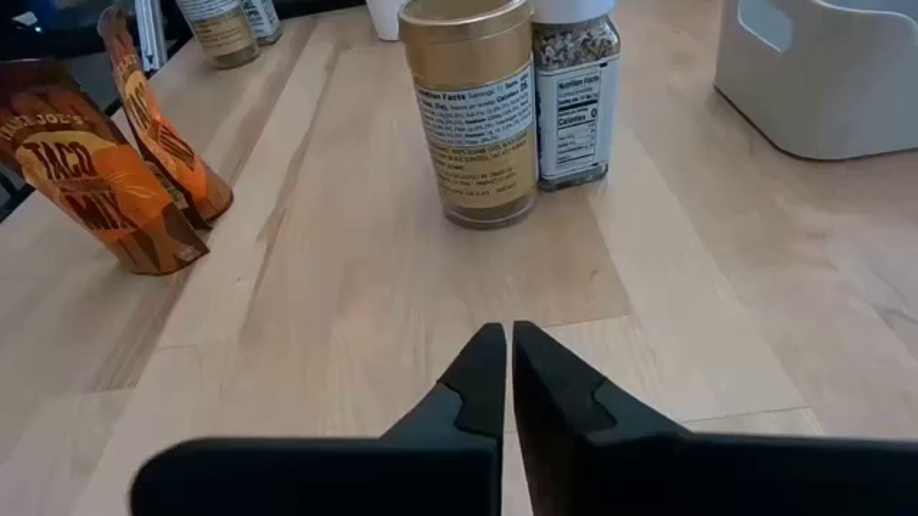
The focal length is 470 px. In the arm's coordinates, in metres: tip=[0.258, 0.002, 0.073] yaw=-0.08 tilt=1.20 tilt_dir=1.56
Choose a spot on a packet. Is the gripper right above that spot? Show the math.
Packet: at (68, 151)
Spot straight below the gripper: (531, 479)
Gap right in the image ~ -0.198 m
Gap up in the image ~ 0.127 m
Image right, in the arm's axes = (cos(yaw), sin(yaw)) = (cos(-0.08), sin(-0.08)) = (0.997, -0.080)
Image up, in the arm's axes = (-sin(yaw), cos(yaw)) = (0.080, 0.997)
Move = gap right * image right + gap up * image up = -0.198 * (0.997, -0.080) + 0.127 * (0.080, 0.997) = (-0.187, 0.142) m
New position = tip + move = (0.258, 0.002) + (-0.187, 0.142) = (0.071, 0.144) m
Distance to move = sqrt((-0.187)**2 + 0.142**2) = 0.235 m
Lined up (within 0.02 m)? 0.235 >= 0.02, so no
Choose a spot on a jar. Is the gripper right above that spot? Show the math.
Jar: at (466, 37)
Spot straight below the gripper: (531, 479)
Gap right in the image ~ -0.003 m
Gap up in the image ~ 0.131 m
Image right, in the arm's axes = (cos(yaw), sin(yaw)) = (cos(-0.08), sin(-0.08)) = (0.997, -0.080)
Image up, in the arm's axes = (-sin(yaw), cos(yaw)) = (0.080, 0.997)
Move = gap right * image right + gap up * image up = -0.003 * (0.997, -0.080) + 0.131 * (0.080, 0.997) = (0.007, 0.131) m
New position = tip + move = (0.258, 0.002) + (0.007, 0.131) = (0.265, 0.133) m
Distance to move = sqrt(0.007**2 + 0.131**2) = 0.131 m
Lined up (within 0.02 m)? 0.131 >= 0.02, so no
